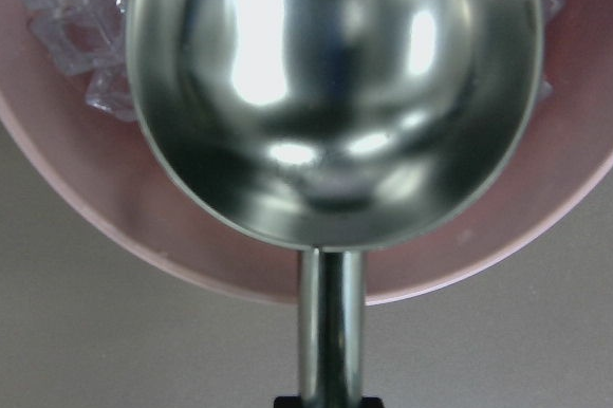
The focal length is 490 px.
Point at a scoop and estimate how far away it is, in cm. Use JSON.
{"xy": [333, 63], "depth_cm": 11.2}
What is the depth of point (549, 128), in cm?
17.3
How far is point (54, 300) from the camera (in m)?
0.225
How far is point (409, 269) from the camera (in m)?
0.167
